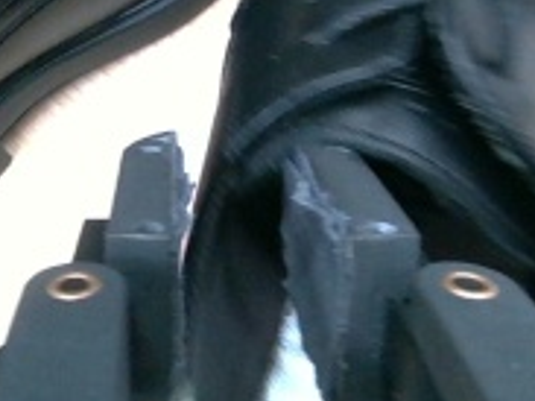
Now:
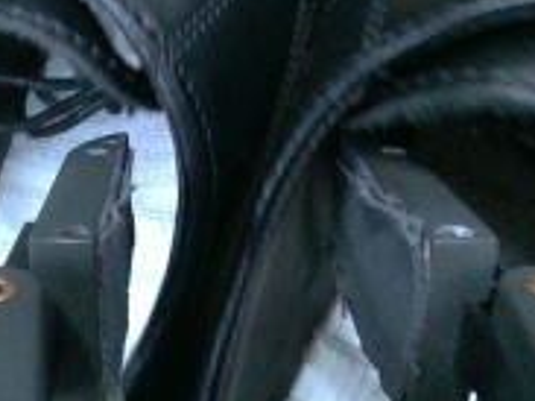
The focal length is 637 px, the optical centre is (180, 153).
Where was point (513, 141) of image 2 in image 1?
hidden
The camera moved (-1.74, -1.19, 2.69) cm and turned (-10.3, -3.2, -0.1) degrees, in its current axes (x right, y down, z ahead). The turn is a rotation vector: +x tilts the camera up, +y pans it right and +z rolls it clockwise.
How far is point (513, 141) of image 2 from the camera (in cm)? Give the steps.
In image 1: hidden, so can't triangulate
Estimated depth: about 16.3 cm
